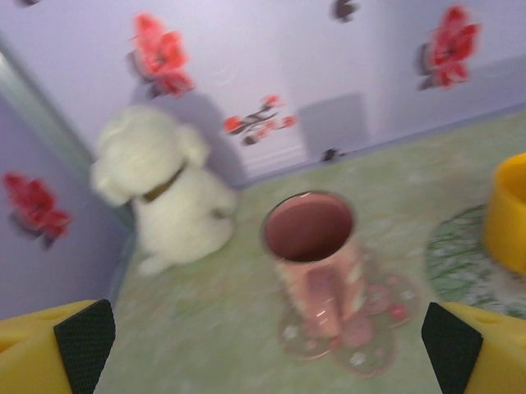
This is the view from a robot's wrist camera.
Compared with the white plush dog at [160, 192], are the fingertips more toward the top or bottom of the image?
Bottom.
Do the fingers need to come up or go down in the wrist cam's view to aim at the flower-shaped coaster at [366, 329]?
Down.
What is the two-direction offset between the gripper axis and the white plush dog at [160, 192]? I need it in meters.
0.143 m to the left; 0.131 m down.
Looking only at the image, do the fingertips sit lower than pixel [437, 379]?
No.
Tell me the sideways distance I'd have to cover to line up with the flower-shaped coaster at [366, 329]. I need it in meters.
0.102 m to the right.
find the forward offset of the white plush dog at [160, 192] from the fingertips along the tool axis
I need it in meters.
0.305 m.
